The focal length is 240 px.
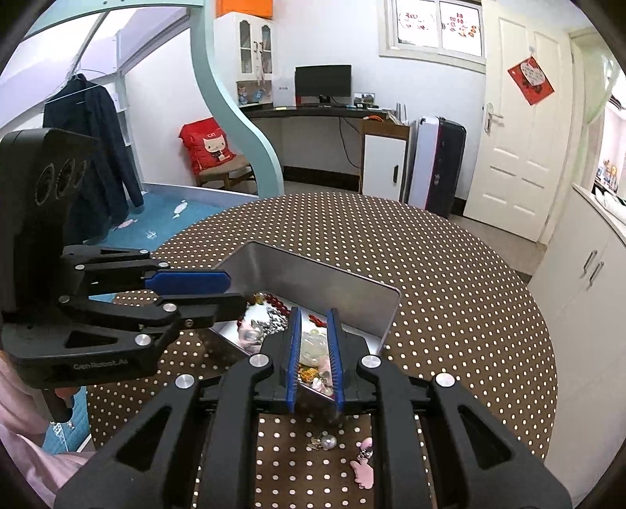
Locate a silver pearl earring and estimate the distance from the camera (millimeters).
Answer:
[327,443], 135 millimeters

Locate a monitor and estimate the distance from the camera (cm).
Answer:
(323,84), 170.2 cm

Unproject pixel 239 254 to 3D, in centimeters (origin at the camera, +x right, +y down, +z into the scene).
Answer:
(-6.7, -0.1, 21.5)

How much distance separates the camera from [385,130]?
50.74 inches

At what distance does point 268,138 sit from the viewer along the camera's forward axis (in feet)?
7.283

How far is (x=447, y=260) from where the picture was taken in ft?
0.971

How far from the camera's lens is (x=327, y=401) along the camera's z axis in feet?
0.363

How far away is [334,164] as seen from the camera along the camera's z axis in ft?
7.375

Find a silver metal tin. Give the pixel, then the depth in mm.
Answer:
(313, 274), 202 mm

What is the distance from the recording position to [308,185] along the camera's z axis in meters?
2.406

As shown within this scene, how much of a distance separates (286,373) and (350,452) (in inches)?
4.70

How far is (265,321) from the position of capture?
0.226 metres

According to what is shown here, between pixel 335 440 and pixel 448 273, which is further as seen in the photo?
pixel 448 273

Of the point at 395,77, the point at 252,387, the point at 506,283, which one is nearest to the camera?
the point at 252,387

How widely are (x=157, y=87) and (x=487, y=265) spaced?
1939mm

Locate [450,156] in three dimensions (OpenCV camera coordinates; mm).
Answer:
(911, -656, 1307)

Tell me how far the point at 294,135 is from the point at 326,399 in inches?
97.80

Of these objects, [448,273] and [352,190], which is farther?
[352,190]

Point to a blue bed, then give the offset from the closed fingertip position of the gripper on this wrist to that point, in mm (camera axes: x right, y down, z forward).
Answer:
(157, 223), offset (-745, -191, 849)

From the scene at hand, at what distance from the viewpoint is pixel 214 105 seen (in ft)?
2.328

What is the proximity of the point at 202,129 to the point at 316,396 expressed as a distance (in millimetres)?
1975
